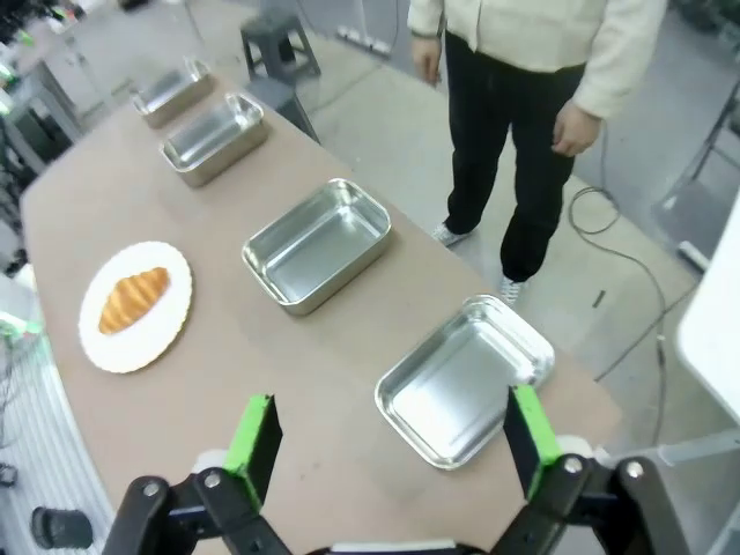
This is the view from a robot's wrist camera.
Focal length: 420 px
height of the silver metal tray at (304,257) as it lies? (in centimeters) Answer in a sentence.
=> The silver metal tray at (304,257) stands 5.5 cm high.
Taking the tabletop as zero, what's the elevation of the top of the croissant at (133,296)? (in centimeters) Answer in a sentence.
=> The top of the croissant at (133,296) is 3.9 cm above the tabletop.
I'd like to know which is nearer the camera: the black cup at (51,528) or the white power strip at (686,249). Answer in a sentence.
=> In this photo, of the black cup at (51,528) and the white power strip at (686,249), the one closer to the camera is the black cup.
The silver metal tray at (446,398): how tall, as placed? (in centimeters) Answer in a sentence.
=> As it sits, the silver metal tray at (446,398) is 4.7 cm tall.
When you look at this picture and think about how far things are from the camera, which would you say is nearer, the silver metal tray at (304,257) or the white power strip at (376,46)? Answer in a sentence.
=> From the camera's viewpoint, the closer of the silver metal tray at (304,257) and the white power strip at (376,46) is the silver metal tray.
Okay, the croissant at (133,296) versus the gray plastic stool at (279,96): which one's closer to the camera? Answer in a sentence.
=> Of the croissant at (133,296) and the gray plastic stool at (279,96), nearest the camera position is the croissant.
